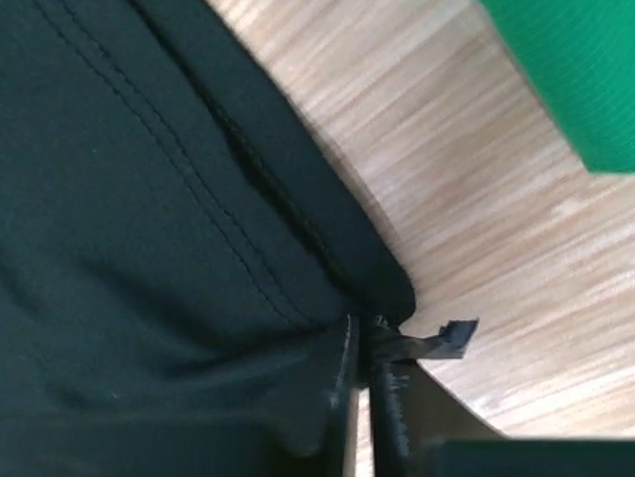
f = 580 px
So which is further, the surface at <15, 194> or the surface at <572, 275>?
surface at <15, 194>

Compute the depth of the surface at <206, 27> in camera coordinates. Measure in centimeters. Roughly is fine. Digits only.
13

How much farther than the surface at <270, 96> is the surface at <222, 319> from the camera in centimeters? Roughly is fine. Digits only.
3

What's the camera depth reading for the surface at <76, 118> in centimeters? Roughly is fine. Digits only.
16

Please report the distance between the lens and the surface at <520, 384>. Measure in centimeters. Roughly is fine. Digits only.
14

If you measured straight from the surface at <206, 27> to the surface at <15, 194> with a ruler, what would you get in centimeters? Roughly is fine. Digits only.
8

